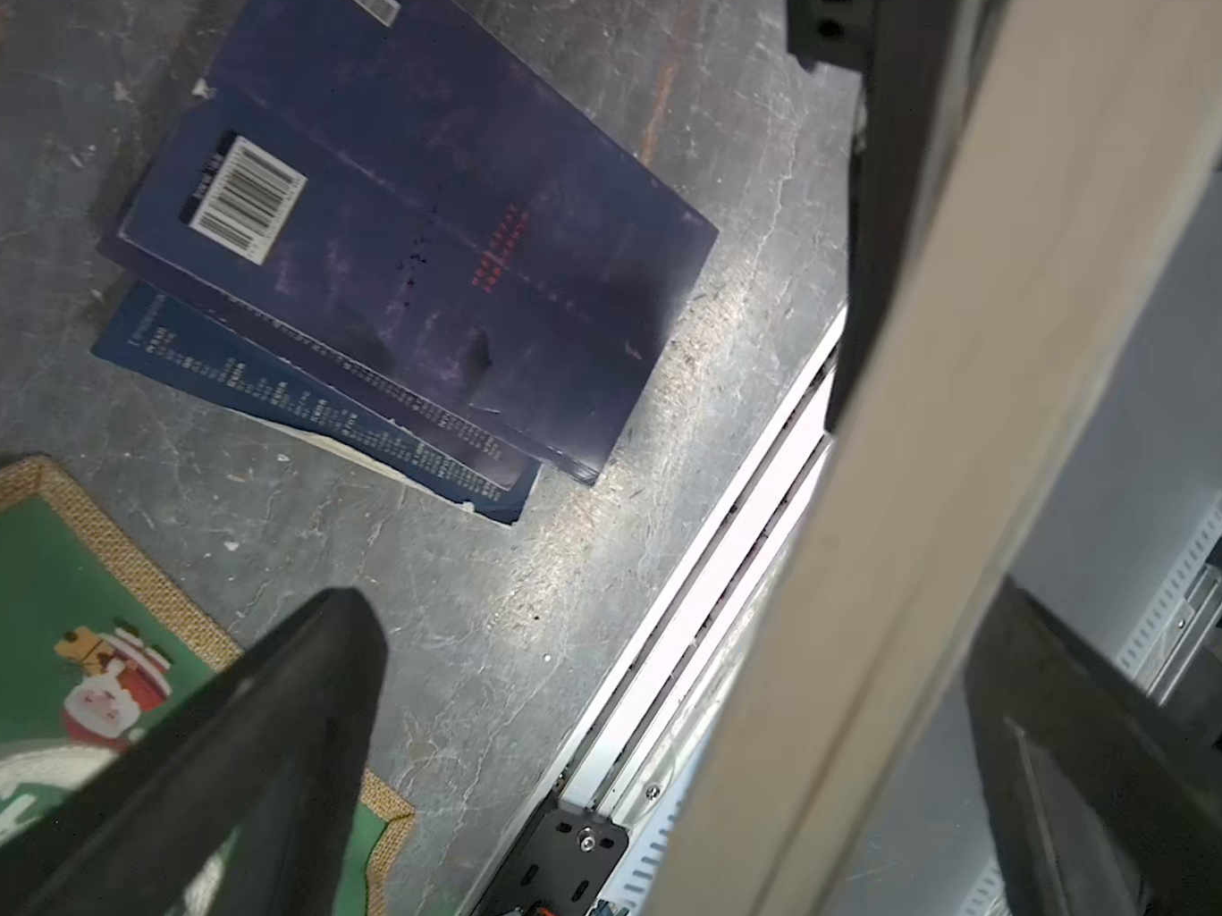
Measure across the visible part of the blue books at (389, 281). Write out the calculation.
Actual span ≈ 21.9 cm
Edge pixels: (313, 432), (508, 49)
Span in pixels = √((508 - 313)² + (432 - 49)²) = 430 px
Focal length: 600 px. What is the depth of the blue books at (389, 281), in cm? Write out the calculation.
Distance from the camera = focal length × actual span / span in pixels = 600 × 21.9 / 430 = 30.6 cm
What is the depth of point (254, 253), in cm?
28.1
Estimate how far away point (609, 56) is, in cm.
35.6
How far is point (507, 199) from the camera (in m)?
0.321
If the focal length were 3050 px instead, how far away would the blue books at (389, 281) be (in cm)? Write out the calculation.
Distance from the camera = focal length × actual span / span in pixels = 3050 × 21.9 / 430 = 155.3 cm
